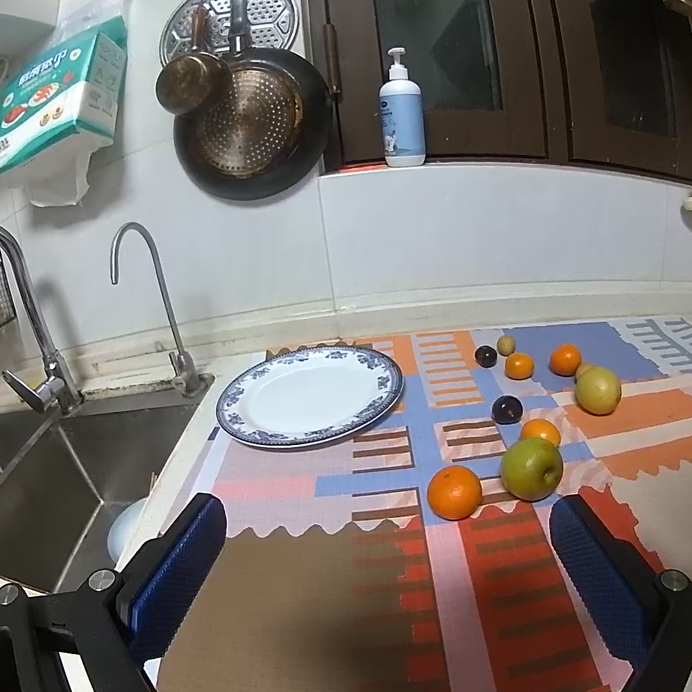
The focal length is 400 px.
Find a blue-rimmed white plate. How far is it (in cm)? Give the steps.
Position in the image: (308, 396)
Opposite edges: (218, 418), (402, 375)
Span in pixels = √((402 - 218)² + (418 - 375)²) = 189 px
Real span ≈ 21.7 cm
Depth = focal length × real span / span in pixels = 400 × 21.7 / 189 = 45.9 cm
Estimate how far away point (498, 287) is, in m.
0.591
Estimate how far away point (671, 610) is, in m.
0.052
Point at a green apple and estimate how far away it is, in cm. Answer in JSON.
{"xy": [533, 465], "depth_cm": 27.4}
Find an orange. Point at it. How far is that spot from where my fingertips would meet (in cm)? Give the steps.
Where the fingertips would meet: pixel (386, 487), depth ≈ 13.1 cm
Orange: pixel (455, 489), depth ≈ 27.6 cm
Ahead = object depth - fingertip depth = 27.6 - 13.1 = 14.5 cm
Right of the fingertips ≈ 4.9 cm
Down from the fingertips ≈ 4.1 cm
Distance = √(ahead² + right² + down²) = √(14.5² + 4.9² + 4.1²) = 15.8 cm
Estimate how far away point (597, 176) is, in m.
0.499
